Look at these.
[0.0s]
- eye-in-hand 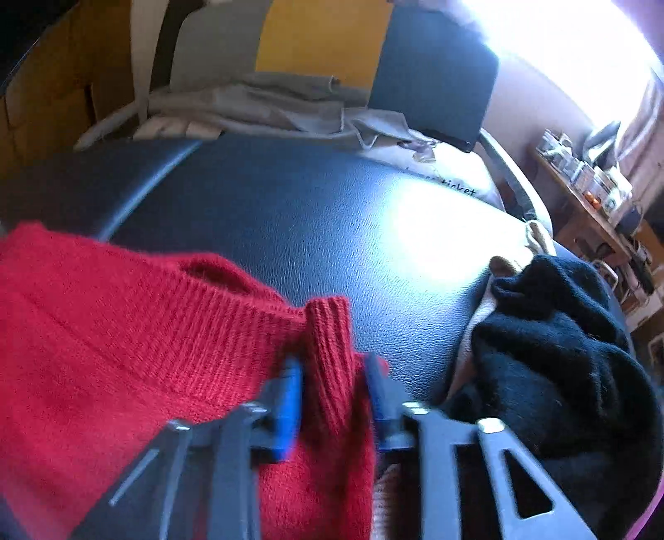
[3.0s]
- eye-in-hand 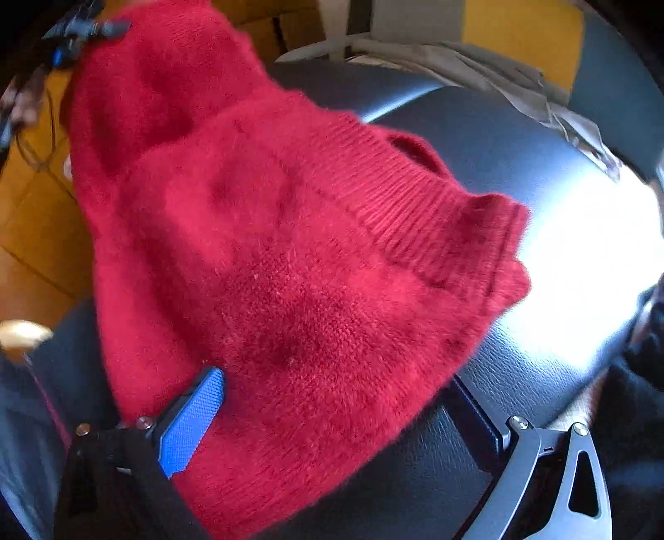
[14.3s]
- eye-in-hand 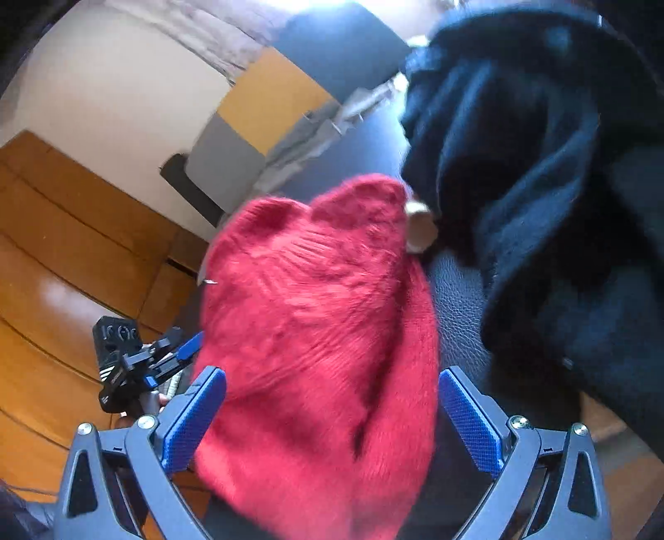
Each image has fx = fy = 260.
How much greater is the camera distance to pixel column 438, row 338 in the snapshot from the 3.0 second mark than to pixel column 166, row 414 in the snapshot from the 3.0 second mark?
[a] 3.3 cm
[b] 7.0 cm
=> [a] 3.3 cm
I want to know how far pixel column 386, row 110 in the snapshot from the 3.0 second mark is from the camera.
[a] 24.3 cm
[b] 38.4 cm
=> [a] 24.3 cm
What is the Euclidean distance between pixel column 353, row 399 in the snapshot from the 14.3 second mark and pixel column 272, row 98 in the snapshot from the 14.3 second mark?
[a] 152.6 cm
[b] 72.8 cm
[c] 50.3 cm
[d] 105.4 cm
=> [d] 105.4 cm
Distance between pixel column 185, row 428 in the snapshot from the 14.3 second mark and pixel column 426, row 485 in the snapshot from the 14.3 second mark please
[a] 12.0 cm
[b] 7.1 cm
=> [a] 12.0 cm
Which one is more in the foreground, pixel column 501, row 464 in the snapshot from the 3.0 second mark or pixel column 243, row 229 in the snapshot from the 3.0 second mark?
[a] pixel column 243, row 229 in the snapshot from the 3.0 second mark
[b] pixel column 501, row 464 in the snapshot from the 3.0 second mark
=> [b] pixel column 501, row 464 in the snapshot from the 3.0 second mark
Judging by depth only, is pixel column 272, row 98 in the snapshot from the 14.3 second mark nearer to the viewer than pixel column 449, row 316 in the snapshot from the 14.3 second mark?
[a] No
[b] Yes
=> [a] No
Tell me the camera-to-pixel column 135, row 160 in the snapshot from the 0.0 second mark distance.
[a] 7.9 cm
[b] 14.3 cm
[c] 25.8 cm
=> [c] 25.8 cm
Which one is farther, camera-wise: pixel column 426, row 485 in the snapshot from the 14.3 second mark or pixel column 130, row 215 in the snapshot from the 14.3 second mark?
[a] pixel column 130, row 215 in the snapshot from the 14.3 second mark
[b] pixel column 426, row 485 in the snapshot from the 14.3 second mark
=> [a] pixel column 130, row 215 in the snapshot from the 14.3 second mark
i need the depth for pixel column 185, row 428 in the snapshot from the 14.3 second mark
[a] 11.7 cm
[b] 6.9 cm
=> [b] 6.9 cm
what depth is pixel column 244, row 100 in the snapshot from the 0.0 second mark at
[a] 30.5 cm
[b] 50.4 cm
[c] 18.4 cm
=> [b] 50.4 cm
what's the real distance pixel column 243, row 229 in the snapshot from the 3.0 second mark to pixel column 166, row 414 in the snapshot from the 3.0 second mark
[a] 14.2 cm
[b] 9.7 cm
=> [b] 9.7 cm
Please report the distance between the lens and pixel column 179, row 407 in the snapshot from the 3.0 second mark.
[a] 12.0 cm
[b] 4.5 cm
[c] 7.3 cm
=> [c] 7.3 cm
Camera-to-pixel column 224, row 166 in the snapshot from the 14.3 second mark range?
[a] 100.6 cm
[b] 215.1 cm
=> [a] 100.6 cm
